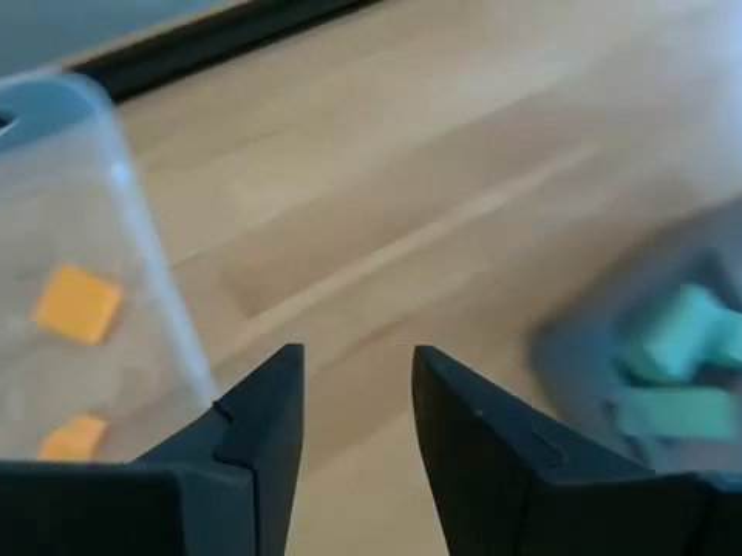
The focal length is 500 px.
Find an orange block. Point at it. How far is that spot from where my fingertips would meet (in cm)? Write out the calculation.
Where the fingertips would meet: at (360, 370), depth ~ 11.0 cm
Orange block: at (81, 298), depth ~ 25.2 cm
Forward = object depth - fingertip depth = 25.2 - 11.0 = 14.2 cm
Right of the fingertips ~ -12.8 cm
Down from the fingertips ~ -1.1 cm
Total distance = sqrt(forward**2 + right**2 + down**2) = sqrt(14.2**2 + (-12.8)**2 + (-1.1)**2) = 19.1 cm
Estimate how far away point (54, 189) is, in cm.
28.3
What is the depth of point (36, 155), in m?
0.283
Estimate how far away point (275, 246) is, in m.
0.305
